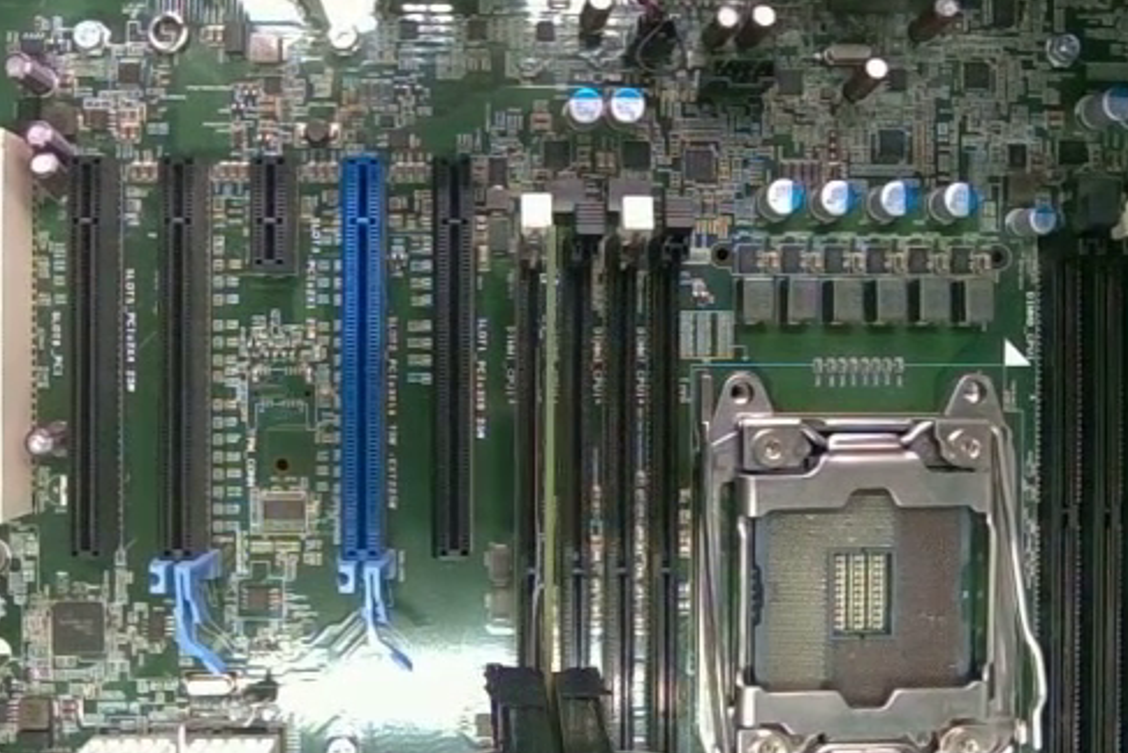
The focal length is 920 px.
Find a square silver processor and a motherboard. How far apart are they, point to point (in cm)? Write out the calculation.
Square silver processor: at (867, 642), depth ~ 21.2 cm
Motherboard: at (533, 323), depth ~ 21.2 cm
Difference across the image ~ 10.8 cm
Depth difference = 21.2 - 21.2 = 0.0 cm
Total distance = sqrt(difference across the image**2 + depth difference**2) = sqrt(10.8**2 + 0.0**2) = 10.8 cm
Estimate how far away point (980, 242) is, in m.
0.216
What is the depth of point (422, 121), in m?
0.212
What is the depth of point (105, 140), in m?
0.210
